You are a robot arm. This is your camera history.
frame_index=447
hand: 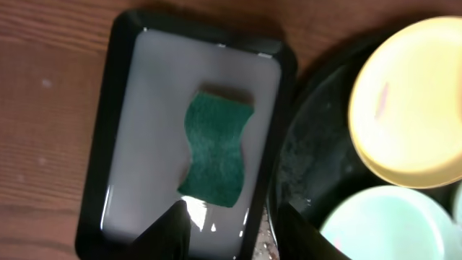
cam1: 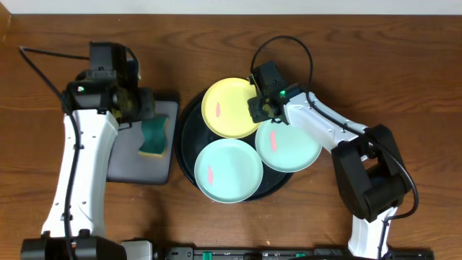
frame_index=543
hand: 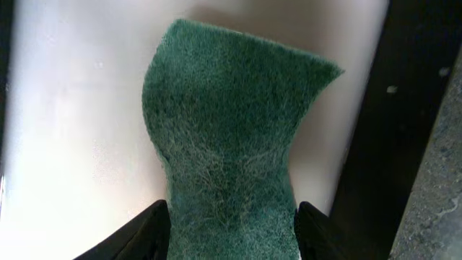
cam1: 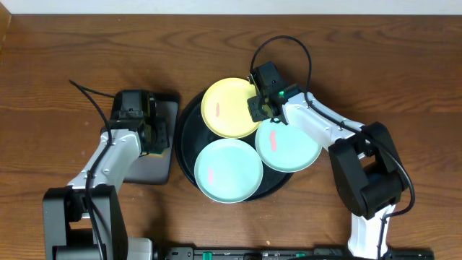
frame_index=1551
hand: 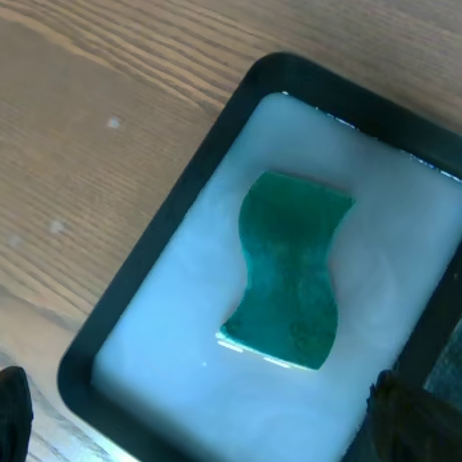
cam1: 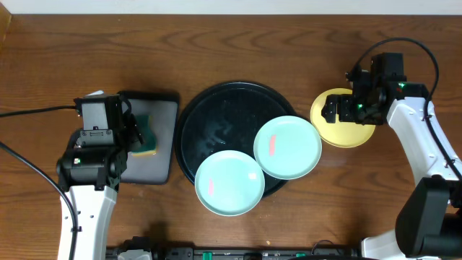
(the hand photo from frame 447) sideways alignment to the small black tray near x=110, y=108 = 12.9 cm left.
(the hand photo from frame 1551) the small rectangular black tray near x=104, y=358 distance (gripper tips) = 21.5 cm.
